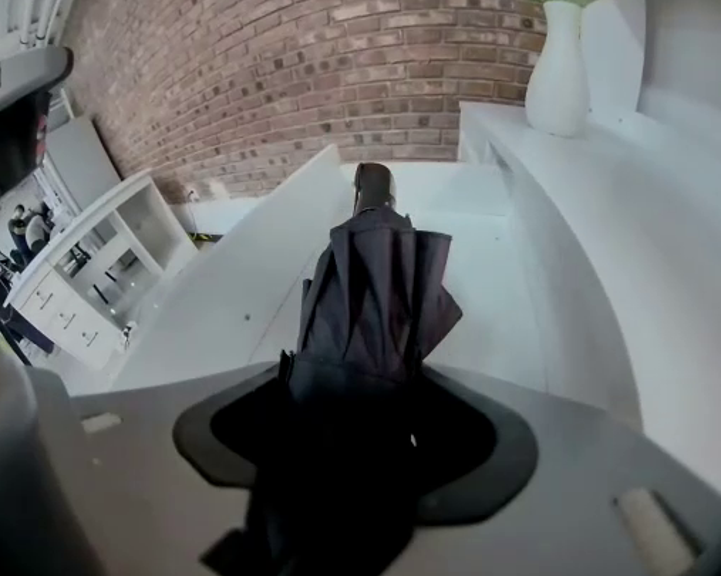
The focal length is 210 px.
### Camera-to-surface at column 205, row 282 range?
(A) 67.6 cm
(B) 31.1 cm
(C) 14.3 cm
(C)

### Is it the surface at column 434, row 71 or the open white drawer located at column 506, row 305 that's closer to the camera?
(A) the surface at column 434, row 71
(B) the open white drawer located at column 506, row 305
(B)

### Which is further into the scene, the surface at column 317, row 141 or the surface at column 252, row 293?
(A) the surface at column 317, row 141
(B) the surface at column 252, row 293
(A)

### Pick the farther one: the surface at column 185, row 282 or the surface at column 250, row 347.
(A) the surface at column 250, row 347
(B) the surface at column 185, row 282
(A)

